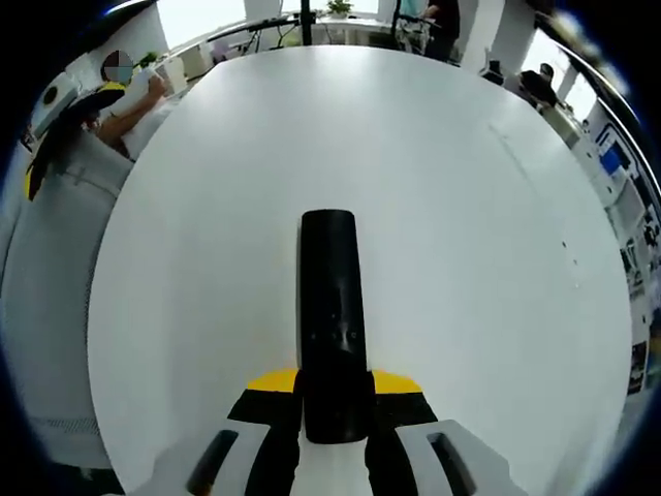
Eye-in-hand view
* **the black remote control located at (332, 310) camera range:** 12.2 centimeters
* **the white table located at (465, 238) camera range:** 16.1 centimeters
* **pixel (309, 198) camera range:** 17.0 centimeters
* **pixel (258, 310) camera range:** 13.8 centimeters
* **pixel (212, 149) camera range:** 19.9 centimeters
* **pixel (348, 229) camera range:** 14.3 centimeters
